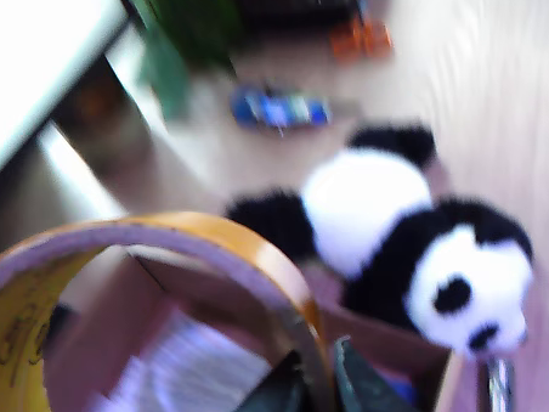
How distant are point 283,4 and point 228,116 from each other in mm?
115

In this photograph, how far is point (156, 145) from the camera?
1.586 feet

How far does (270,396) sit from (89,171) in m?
0.417

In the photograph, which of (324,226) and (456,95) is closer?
(324,226)

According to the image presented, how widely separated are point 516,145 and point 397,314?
179 millimetres

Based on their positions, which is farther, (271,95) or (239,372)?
(271,95)

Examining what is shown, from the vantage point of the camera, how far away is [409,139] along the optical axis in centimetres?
39.3

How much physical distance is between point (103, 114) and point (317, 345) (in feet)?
1.275

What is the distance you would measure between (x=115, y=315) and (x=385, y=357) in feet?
0.532

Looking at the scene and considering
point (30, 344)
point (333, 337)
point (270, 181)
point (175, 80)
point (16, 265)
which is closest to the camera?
point (16, 265)

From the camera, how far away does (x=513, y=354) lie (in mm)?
306

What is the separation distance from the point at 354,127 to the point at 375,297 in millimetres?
178

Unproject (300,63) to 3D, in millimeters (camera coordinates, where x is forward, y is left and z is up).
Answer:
(506, -24, 128)

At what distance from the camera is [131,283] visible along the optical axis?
13.40 inches

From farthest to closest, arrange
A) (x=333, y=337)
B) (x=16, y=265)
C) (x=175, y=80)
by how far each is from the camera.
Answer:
(x=175, y=80) → (x=333, y=337) → (x=16, y=265)

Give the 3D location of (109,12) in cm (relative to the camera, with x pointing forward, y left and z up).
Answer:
(38.7, 10.9, 12.9)

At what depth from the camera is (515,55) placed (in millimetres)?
451

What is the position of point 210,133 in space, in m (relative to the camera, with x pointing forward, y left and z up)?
(0.478, 0.054, 0.062)

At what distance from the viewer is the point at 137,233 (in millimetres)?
104

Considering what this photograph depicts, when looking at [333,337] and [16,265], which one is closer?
[16,265]

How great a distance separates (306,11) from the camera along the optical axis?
50.9 centimetres

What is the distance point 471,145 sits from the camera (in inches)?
15.93

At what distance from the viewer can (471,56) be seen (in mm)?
462
